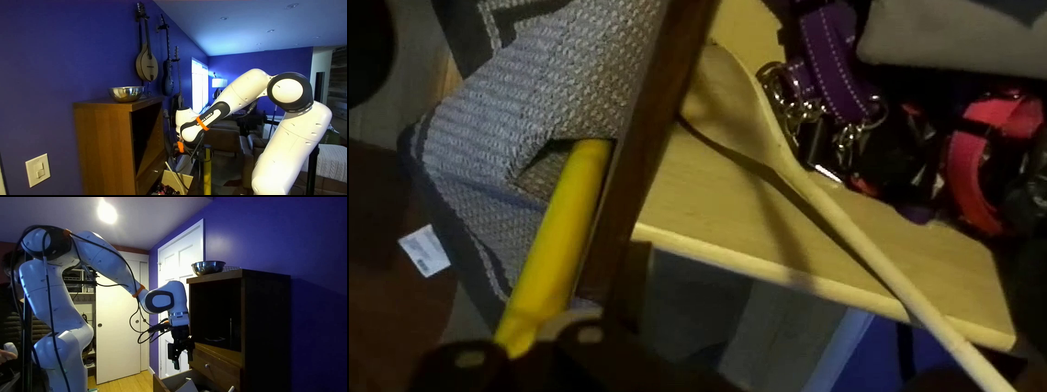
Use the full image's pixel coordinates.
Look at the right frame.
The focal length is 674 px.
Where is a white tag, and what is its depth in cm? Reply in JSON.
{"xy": [425, 253], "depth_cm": 141.8}
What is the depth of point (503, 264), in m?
1.376
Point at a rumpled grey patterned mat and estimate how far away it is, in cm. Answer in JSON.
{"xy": [557, 52], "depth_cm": 108.3}
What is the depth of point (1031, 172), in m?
0.400
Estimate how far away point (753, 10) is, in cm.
43.7
